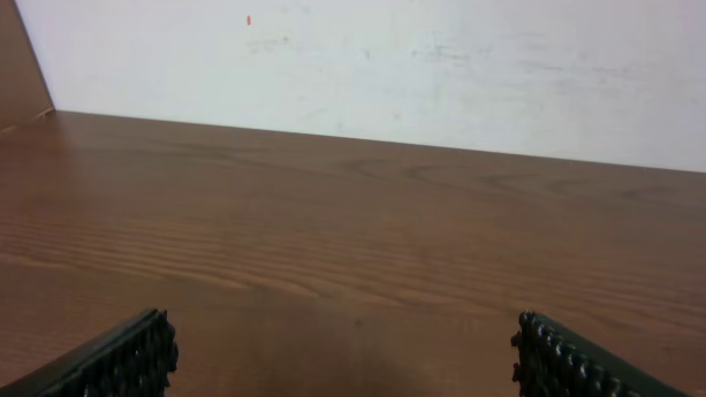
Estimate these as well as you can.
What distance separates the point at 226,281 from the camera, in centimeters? 32.2
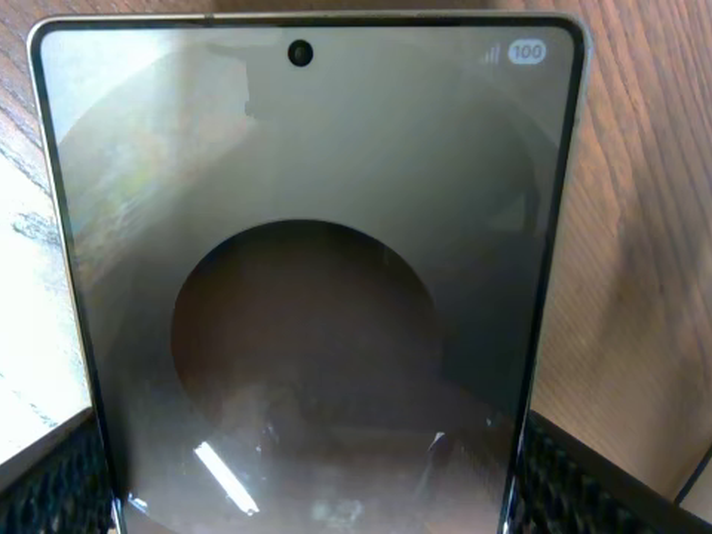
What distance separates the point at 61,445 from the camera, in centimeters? 7.4
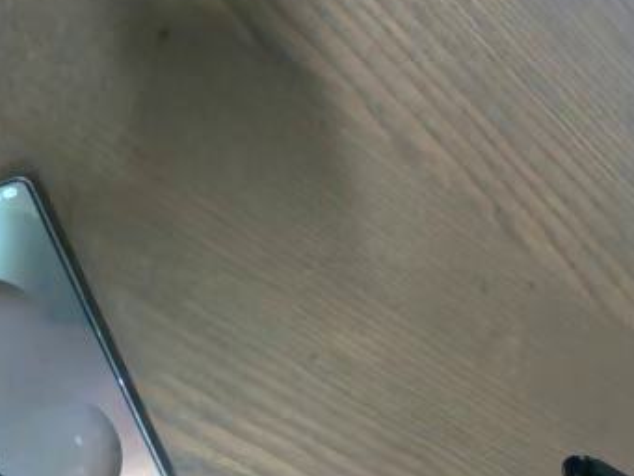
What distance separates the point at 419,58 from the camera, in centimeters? 33.4
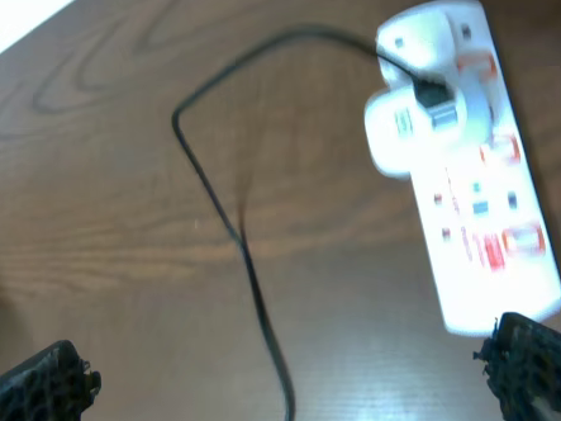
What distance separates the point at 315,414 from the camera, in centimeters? 32.0
